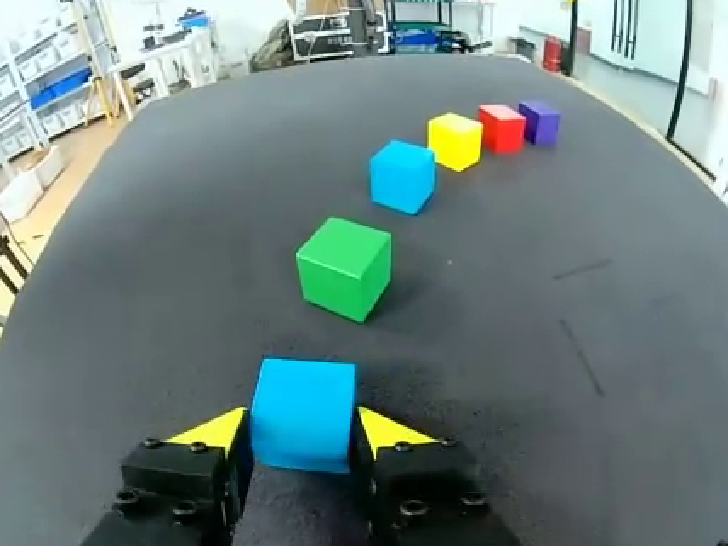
Q1. What distance separates the green cube at <346, 269> from the camera in feet?
A1. around 0.5 ft

Q2. Which of these is closer to the viewer: pixel <472, 11> or pixel <203, 402>?
A2. pixel <203, 402>

Q3. Estimate the camera's range to pixel <371, 359>. Measure in feet.
A3. around 0.5 ft

Q4. Depth to pixel <51, 34>, please. Measure in feet.
A4. around 7.1 ft

